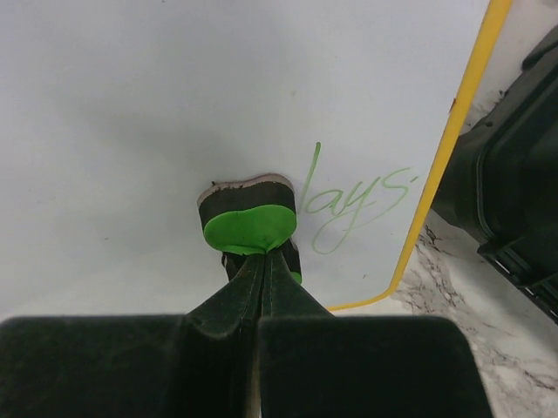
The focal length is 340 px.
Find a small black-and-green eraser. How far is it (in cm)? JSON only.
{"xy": [248, 217], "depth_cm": 13.6}
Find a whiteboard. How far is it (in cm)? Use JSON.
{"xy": [138, 102], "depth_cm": 11.1}
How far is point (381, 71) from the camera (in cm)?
11.7
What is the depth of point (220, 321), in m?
0.07
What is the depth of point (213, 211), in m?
0.14
